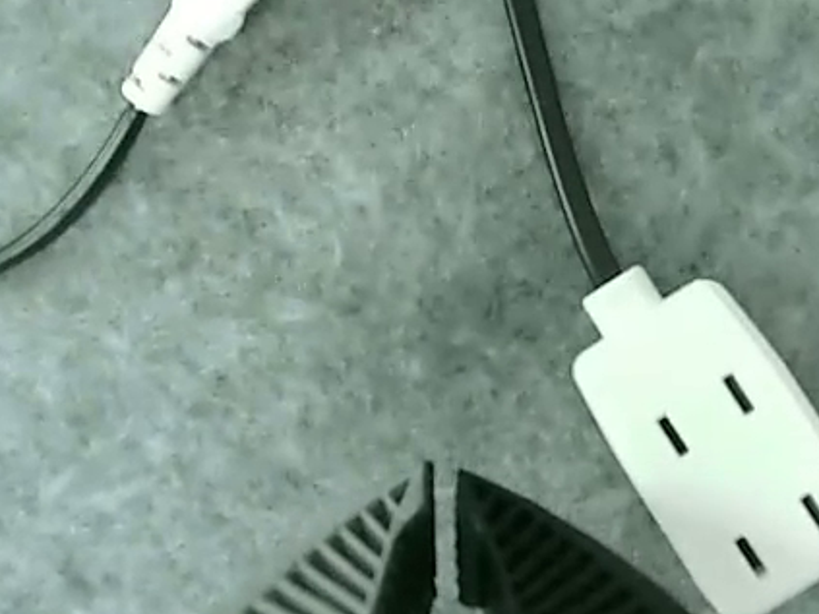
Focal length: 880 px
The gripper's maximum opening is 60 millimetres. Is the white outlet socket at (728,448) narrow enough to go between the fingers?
yes
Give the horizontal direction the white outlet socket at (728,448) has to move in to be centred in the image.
left
